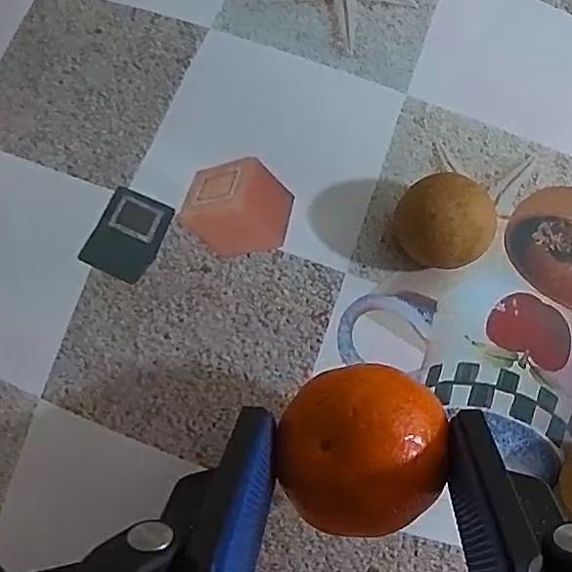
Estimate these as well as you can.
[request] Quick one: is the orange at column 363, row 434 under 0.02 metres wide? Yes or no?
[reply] no
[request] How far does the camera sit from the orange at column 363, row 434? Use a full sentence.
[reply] Looking through the camera, the orange at column 363, row 434 is about 10.8 centimetres away.
